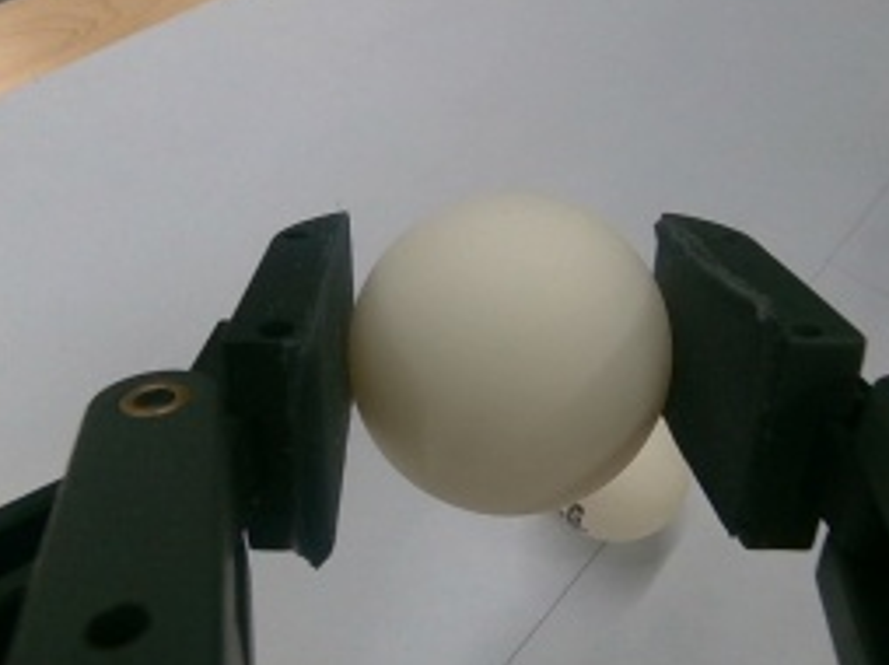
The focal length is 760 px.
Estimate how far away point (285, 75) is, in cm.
33.7
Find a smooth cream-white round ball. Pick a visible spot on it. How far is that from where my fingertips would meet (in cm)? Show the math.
Where the fingertips would meet: at (487, 310), depth ≈ 10.8 cm
Smooth cream-white round ball: at (509, 316), depth ≈ 9.6 cm
Ahead = object depth - fingertip depth = 9.6 - 10.8 = -1.2 cm
Right of the fingertips ≈ 0.2 cm
Down from the fingertips ≈ 0.1 cm
Distance = sqrt(ahead^2 + right^2 + down^2) = sqrt((-1.2)^2 + 0.2^2 + 0.1^2) = 1.2 cm
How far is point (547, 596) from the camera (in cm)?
20.7
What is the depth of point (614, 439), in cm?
10.1
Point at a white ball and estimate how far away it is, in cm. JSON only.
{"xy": [631, 509], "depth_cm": 19.4}
